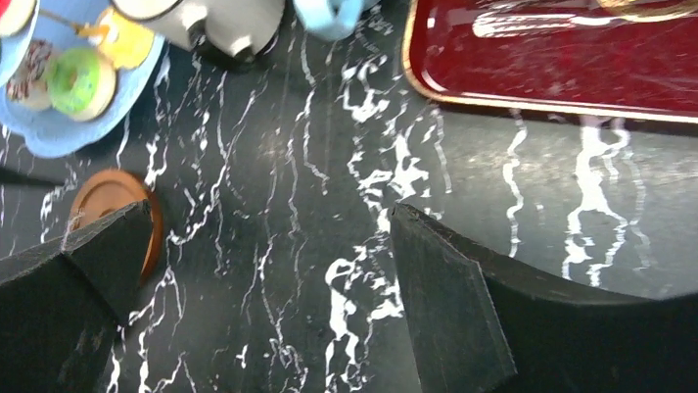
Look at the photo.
Operator: Answer right or left: which side of the brown saucer at 111,189 is the gripper on in the image?
Robot: Right.
Operator: Judging by the photo, is the brown saucer at 111,189 more to the left or more to the right than the red tray at 625,70?
Robot: Left.
Operator: If the robot picked up the red tray at 625,70 and carried it over to the brown saucer at 111,189, would it move up or down in the image?
Robot: Down.
Operator: Assess: does a 1 in forward motion of the gripper take the fingertips past the red tray at 625,70? Write 1 for yes and 0 for no.
Robot: 0
Operator: camera-relative depth of the brown saucer at 111,189 versus the red tray at 625,70: farther or closer?
Robot: Farther.
